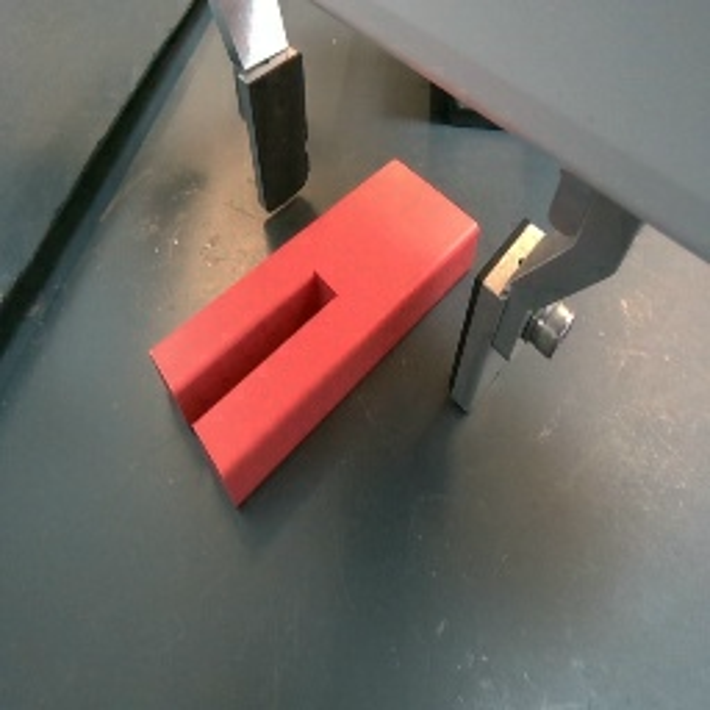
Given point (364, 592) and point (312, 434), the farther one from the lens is point (312, 434).
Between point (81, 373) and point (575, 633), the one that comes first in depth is point (575, 633).
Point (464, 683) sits 0.10 metres from the camera.
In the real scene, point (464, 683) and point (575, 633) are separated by 0.03 metres, point to point.
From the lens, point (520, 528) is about 0.11 metres away.
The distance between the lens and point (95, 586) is 0.11 metres.
